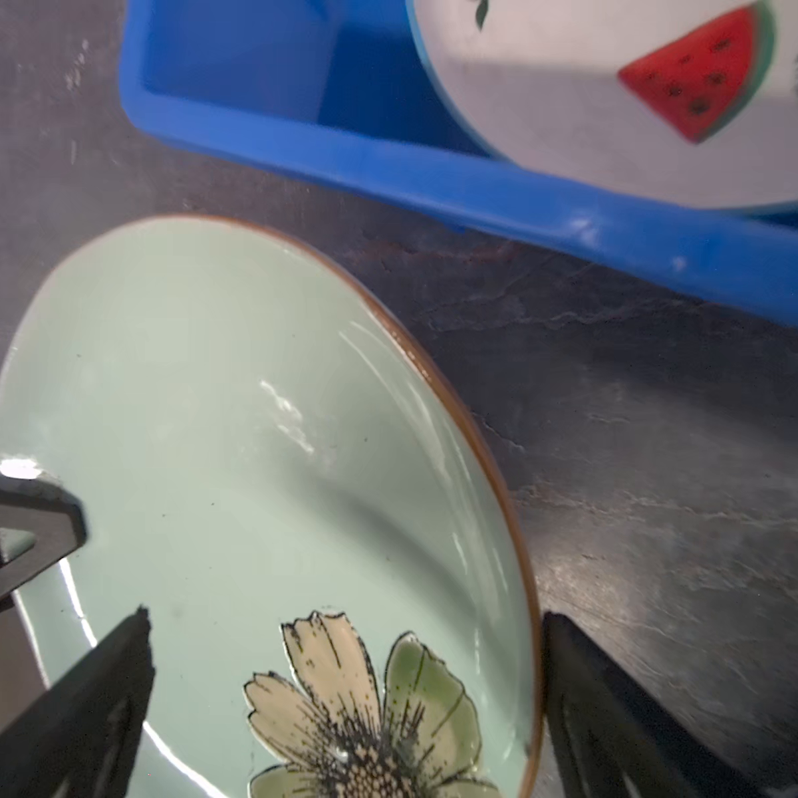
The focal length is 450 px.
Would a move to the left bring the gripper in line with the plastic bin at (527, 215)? Nope
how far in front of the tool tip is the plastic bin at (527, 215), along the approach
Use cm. 4 cm
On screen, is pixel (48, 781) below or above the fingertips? Below
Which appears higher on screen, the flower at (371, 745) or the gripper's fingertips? The gripper's fingertips
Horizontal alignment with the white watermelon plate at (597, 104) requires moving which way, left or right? Right
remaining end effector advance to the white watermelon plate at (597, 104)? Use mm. 101 mm
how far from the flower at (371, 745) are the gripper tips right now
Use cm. 4 cm
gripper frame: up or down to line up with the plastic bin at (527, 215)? Up
